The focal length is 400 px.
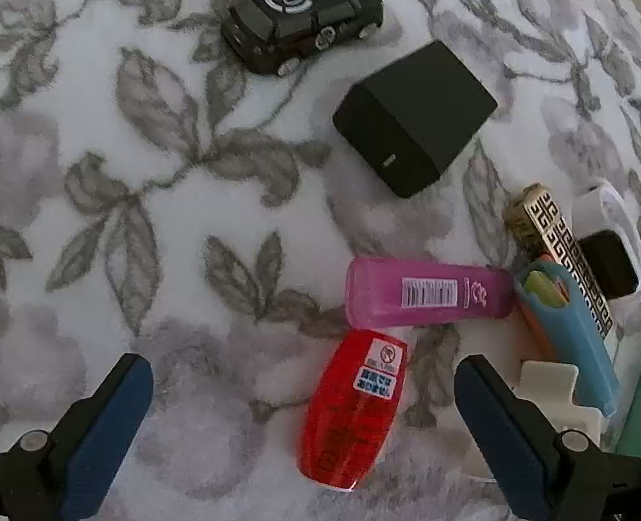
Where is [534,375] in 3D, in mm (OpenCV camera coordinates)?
(79, 43, 128)

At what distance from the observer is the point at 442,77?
0.130m

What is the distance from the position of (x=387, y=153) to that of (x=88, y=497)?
13.5 cm

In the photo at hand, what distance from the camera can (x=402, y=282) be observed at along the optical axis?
10.9 cm

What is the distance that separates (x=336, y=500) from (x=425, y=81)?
0.508 feet

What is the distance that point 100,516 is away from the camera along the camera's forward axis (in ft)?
0.348

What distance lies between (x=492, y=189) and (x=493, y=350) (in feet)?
0.224

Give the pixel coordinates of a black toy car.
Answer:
[302, 19]

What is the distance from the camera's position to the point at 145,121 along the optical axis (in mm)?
129

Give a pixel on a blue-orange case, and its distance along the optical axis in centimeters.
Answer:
(570, 342), 12.0 centimeters

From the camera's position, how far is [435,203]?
152 mm

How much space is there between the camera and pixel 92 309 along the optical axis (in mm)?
117

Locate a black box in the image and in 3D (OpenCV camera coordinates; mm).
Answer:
[415, 119], at (32, -46, 122)

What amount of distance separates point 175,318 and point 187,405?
0.097 feet

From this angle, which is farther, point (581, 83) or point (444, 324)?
point (581, 83)

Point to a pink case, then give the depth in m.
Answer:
(425,300), 0.113 m

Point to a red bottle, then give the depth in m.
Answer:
(353, 410), 0.115 m

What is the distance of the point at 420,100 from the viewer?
0.409 ft

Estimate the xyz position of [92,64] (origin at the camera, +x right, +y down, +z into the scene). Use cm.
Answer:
(-9.1, -7.9, 12.6)

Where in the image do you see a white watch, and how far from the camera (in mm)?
[609,242], 143 mm

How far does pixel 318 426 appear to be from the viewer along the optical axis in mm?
116

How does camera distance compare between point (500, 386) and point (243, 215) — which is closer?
point (500, 386)
